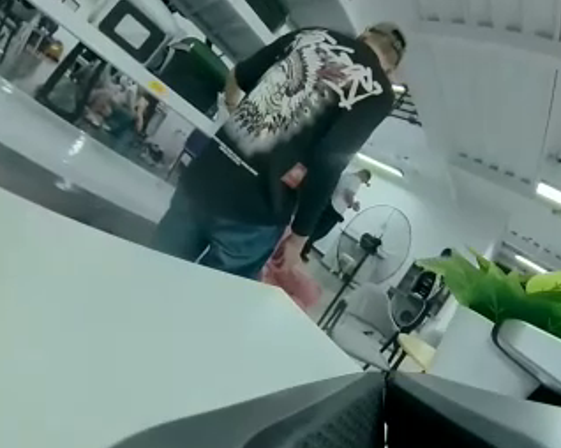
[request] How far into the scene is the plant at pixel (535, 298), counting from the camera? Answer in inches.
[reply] 5.4
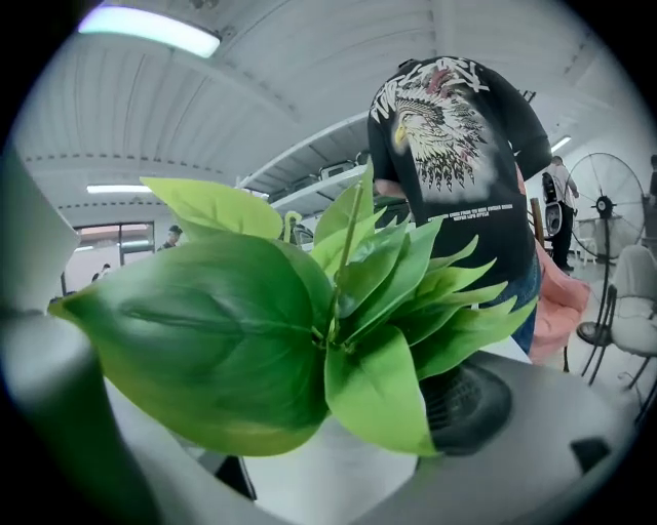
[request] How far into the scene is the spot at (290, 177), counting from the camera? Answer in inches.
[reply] 63.9
